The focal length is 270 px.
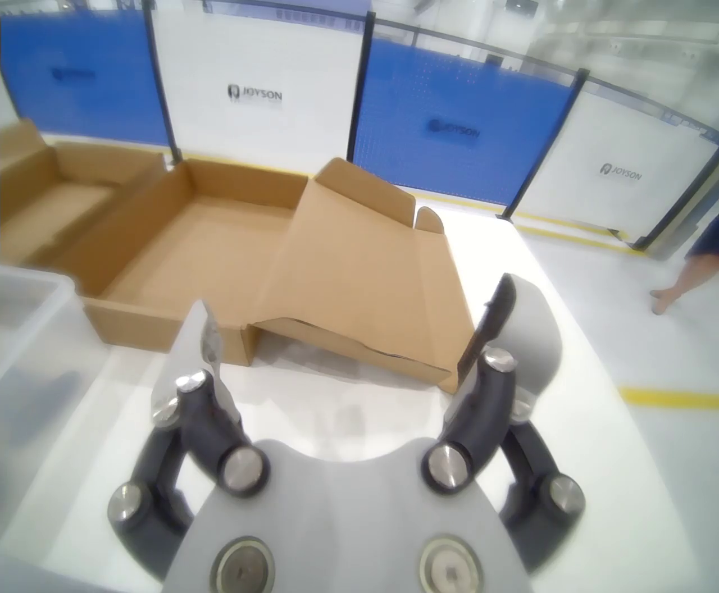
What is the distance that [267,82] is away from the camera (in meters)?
1.878

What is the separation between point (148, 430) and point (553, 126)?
2.818 meters

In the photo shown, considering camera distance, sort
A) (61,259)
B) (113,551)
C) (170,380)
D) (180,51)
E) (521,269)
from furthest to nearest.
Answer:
1. (180,51)
2. (521,269)
3. (61,259)
4. (113,551)
5. (170,380)

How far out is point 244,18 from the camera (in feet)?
5.348

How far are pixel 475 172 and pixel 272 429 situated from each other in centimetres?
256.4

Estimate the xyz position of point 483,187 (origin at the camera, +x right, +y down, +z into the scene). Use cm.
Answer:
(117.6, -89.1, 234.7)

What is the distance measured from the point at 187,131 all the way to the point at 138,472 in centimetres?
280.1

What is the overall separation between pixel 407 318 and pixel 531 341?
26.0 centimetres

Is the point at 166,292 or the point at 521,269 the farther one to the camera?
the point at 521,269

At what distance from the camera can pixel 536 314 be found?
0.079m

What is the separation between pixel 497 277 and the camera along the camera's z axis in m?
0.453

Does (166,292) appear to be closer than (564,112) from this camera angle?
Yes

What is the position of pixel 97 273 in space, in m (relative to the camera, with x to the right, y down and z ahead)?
(-0.301, -0.017, 0.308)

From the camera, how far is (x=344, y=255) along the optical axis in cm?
35.7

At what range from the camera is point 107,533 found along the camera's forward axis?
0.573 ft

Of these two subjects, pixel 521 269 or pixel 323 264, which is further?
pixel 521 269

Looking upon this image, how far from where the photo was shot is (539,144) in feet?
6.750

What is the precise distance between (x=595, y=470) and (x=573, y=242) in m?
2.987

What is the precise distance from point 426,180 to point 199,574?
2580mm

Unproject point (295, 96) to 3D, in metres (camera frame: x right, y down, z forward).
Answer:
(-0.411, -1.405, 1.930)

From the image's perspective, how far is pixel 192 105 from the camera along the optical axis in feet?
6.604

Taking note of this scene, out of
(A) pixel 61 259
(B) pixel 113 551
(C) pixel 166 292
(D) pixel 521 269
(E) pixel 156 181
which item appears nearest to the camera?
(B) pixel 113 551

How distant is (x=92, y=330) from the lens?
0.242 meters
